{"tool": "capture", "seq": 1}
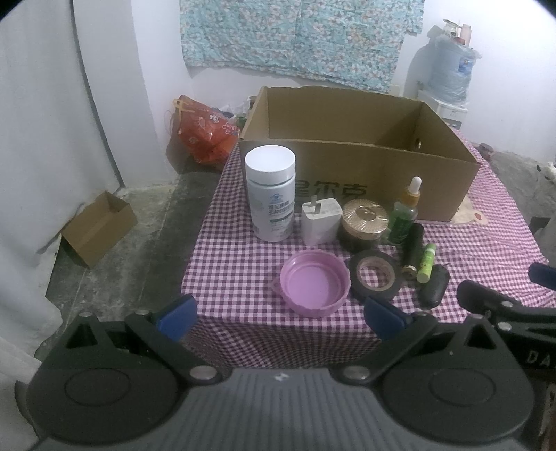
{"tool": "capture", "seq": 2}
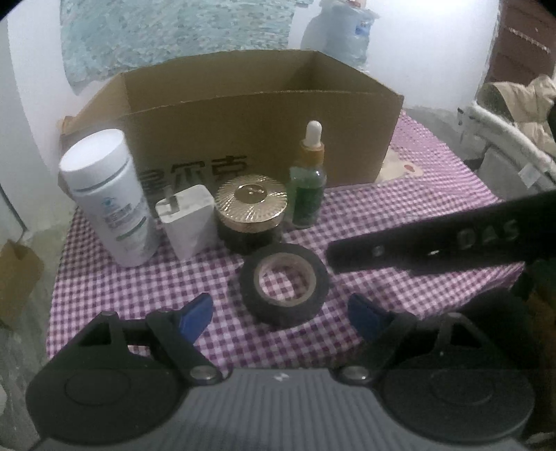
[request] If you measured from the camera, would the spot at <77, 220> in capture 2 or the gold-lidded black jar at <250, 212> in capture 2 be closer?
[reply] Comparing the spot at <77, 220> in capture 2 with the gold-lidded black jar at <250, 212> in capture 2, the nearer to the camera is the gold-lidded black jar at <250, 212> in capture 2.
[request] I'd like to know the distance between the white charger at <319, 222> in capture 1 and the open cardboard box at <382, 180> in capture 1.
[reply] Straight-line distance, the white charger at <319, 222> in capture 1 to the open cardboard box at <382, 180> in capture 1: 4.0 inches.
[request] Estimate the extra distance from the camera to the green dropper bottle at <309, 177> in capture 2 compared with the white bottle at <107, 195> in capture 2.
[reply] Measured from the camera, the green dropper bottle at <309, 177> in capture 2 sits behind the white bottle at <107, 195> in capture 2 by 2.4 inches.
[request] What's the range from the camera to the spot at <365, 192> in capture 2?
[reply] The spot at <365, 192> in capture 2 has a depth from the camera of 11.5 inches.
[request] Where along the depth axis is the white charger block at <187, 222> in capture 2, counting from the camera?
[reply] The distance from the camera to the white charger block at <187, 222> in capture 2 is 7.6 inches.
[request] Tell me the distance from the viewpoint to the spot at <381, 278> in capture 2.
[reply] The camera is separated from the spot at <381, 278> in capture 2 by 8.6 inches.
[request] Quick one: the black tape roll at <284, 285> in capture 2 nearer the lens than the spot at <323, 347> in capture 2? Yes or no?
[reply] no
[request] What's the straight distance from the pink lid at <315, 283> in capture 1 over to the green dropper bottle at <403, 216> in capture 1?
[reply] A string stretched from the pink lid at <315, 283> in capture 1 to the green dropper bottle at <403, 216> in capture 1 would measure 5.3 inches.
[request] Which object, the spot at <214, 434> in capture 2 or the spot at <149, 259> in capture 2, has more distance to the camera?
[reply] For the spot at <214, 434> in capture 2 versus the spot at <149, 259> in capture 2, the deeper object is the spot at <149, 259> in capture 2.
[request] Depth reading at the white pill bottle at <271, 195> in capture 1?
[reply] Along the camera's viewing axis, the white pill bottle at <271, 195> in capture 1 is 10.6 inches out.
